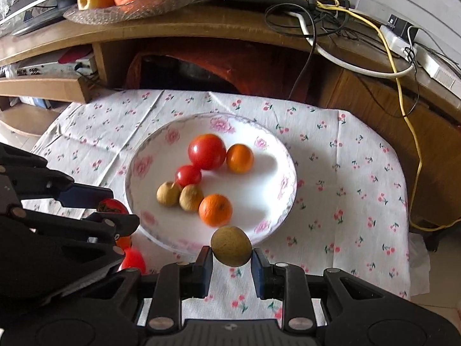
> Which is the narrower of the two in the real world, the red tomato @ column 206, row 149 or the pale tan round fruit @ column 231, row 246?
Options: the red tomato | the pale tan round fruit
the pale tan round fruit
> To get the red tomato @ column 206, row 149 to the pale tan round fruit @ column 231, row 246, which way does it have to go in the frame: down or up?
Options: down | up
down
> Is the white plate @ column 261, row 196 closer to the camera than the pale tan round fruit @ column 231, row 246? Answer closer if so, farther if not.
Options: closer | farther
farther
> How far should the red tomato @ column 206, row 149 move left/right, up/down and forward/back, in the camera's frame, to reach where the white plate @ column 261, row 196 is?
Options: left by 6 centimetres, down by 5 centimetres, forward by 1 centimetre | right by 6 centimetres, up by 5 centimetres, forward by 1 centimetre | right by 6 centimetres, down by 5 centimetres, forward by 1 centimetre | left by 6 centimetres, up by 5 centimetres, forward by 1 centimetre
right by 6 centimetres, down by 5 centimetres, forward by 1 centimetre
